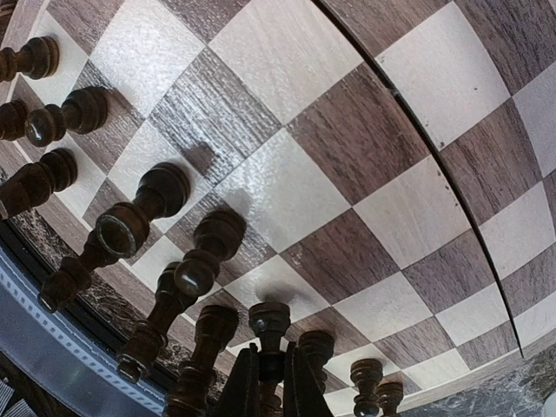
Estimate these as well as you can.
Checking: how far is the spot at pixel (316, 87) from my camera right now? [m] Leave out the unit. 0.07
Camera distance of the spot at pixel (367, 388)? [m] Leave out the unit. 0.11
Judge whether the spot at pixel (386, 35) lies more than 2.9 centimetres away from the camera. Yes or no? Yes.
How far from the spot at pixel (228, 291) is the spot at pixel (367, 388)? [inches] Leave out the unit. 3
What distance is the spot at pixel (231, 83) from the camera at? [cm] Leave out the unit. 7
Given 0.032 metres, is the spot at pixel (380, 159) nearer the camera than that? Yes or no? No.
